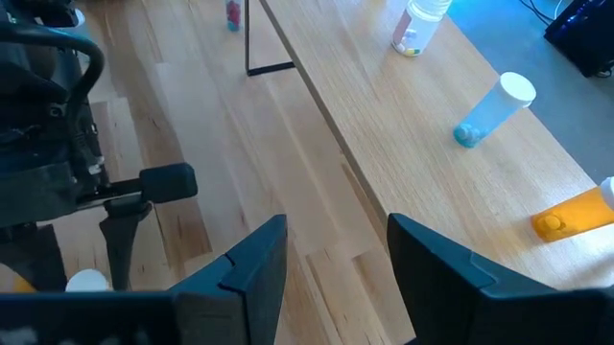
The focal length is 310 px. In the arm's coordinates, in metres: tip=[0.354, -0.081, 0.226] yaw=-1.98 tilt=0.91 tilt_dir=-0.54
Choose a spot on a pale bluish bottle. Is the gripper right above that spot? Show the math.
Pale bluish bottle: pixel (510, 96)
Spot straight below the gripper: (306, 281)
Error right in the image ≈ 0.130 m
Error up in the image ≈ 0.113 m
Image right, in the arm's axes = (cos(yaw), sin(yaw)) = (cos(-1.98), sin(-1.98)) = (-0.398, -0.917)
Image up, in the arm's axes = (-sin(yaw), cos(yaw)) = (0.917, -0.398)
Move = error right * image right + error up * image up = 0.130 * (-0.398, -0.917) + 0.113 * (0.917, -0.398) = (0.052, -0.164) m
Goal = tip + move = (0.354, -0.081) + (0.052, -0.164) = (0.406, -0.245) m
Distance to move = sqrt(0.052^2 + (-0.164)^2) = 0.172 m
Lined up (within 0.02 m)? 0.172 >= 0.02, so no
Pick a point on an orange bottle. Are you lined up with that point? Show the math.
Orange bottle: pixel (582, 214)
Spot straight below the gripper: (306, 281)
Error right in the image ≈ 0.179 m
Error up in the image ≈ 0.042 m
Image right, in the arm's axes = (cos(yaw), sin(yaw)) = (cos(-1.98), sin(-1.98)) = (-0.398, -0.917)
Image up, in the arm's axes = (-sin(yaw), cos(yaw)) = (0.917, -0.398)
Move = error right * image right + error up * image up = 0.179 * (-0.398, -0.917) + 0.042 * (0.917, -0.398) = (-0.033, -0.181) m
Goal = tip + move = (0.354, -0.081) + (-0.033, -0.181) = (0.321, -0.262) m
Distance to move = sqrt((-0.033)^2 + (-0.181)^2) = 0.184 m
Lined up (within 0.02 m)? 0.184 >= 0.02, so no
